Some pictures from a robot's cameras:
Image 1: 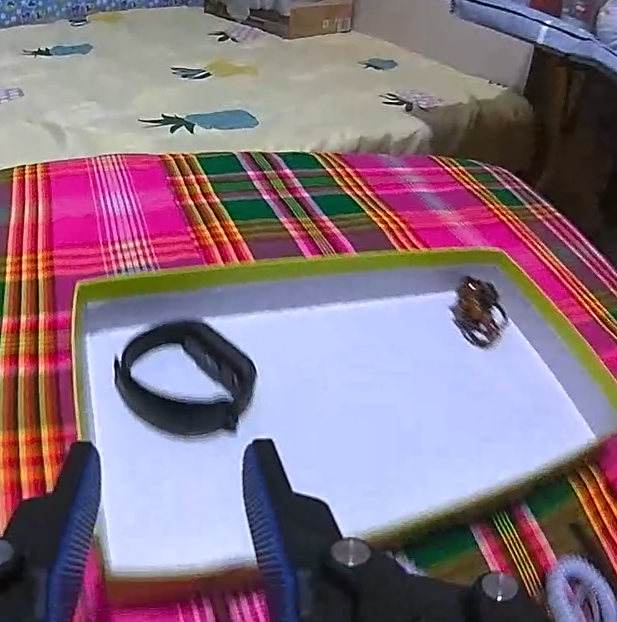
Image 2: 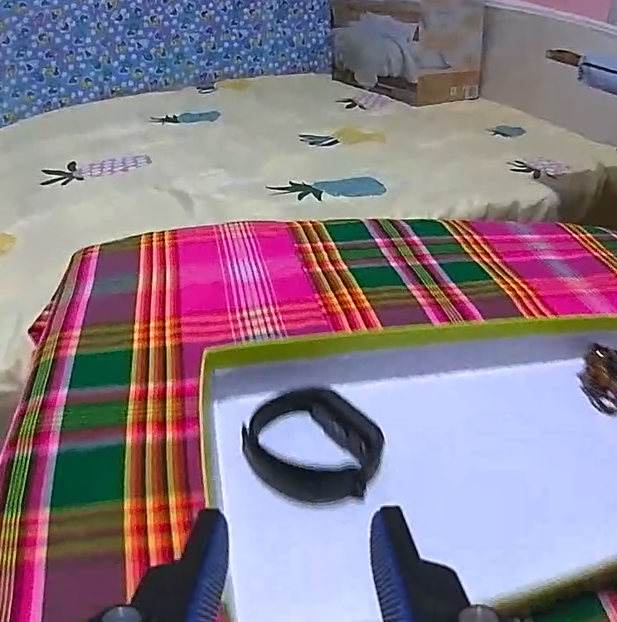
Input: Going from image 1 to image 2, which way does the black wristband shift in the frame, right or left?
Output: right
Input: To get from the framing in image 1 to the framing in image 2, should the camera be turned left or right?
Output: left
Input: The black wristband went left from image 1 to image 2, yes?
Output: no
